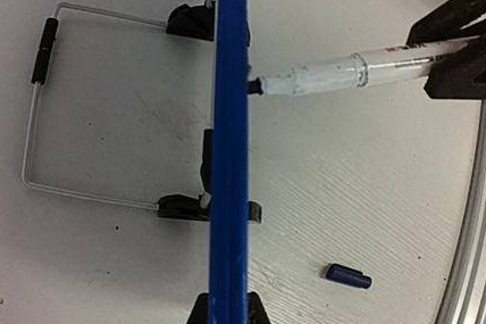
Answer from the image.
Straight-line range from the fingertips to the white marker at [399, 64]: 0.080 meters.
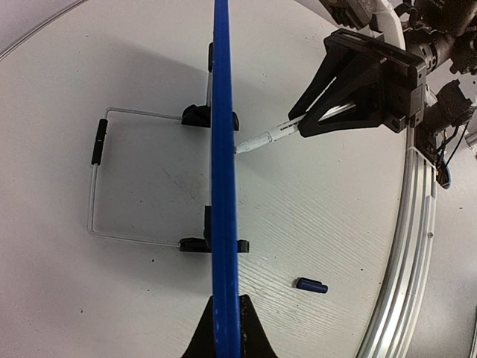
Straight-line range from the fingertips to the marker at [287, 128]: 0.139 meters.
